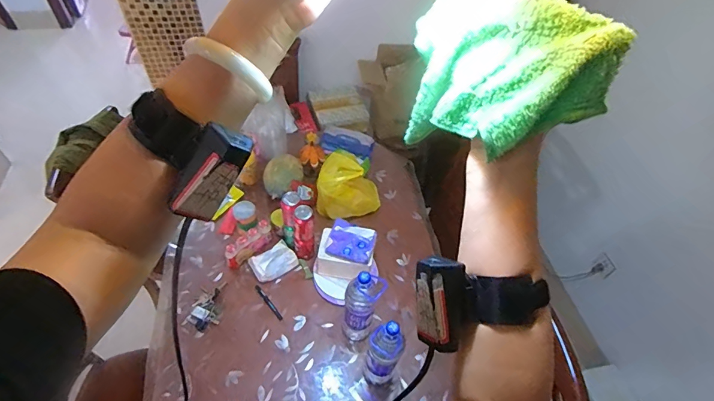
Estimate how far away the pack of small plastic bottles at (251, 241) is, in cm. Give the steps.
Opposite edges: (226, 262), (271, 226)
Physical span ≈ 19.2 cm
Apparent span = √((271 - 226)² + (262 - 226)²) = 58 px
Focal length ≈ 390 px
Distance from the camera = focal length · physical span / apparent span = 390 · 19.2 / 58 = 129.1 cm
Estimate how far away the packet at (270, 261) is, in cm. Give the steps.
Opposite edges: (254, 274), (293, 251)
Physical span ≈ 15.0 cm
Apparent span = √((293 - 254)² + (274 - 251)²) = 45 px
Distance from the camera = focal length · physical span / apparent span = 390 · 15.0 / 45 = 130.0 cm
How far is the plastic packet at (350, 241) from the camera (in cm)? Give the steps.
Opposite edges: (328, 235), (374, 249)
Physical span ≈ 14.3 cm
Apparent span = √((374 - 328)² + (249 - 235)²) = 48 px
Distance from the camera = focal length · physical span / apparent span = 390 · 14.3 / 48 = 116.2 cm
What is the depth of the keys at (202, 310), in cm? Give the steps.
Opposite edges: (223, 282), (199, 333)
Physical span ≈ 17.5 cm
Apparent span = √((223 - 199)² + (333 - 282)²) = 56 px
Distance from the camera = focal length · physical span / apparent span = 390 · 17.5 / 56 = 121.9 cm
